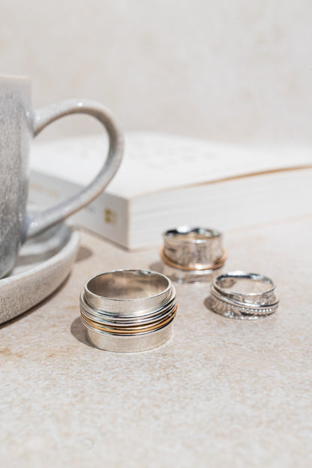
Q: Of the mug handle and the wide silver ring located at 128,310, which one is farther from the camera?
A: the mug handle
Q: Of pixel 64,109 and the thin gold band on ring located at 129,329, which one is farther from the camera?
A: pixel 64,109
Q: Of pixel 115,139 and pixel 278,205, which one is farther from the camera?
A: pixel 278,205
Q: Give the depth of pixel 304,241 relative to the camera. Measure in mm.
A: 280 mm
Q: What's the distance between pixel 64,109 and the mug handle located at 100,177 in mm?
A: 25 mm
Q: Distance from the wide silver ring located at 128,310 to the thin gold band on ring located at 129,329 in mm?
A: 5 mm
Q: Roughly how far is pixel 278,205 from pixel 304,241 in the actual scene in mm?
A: 26 mm
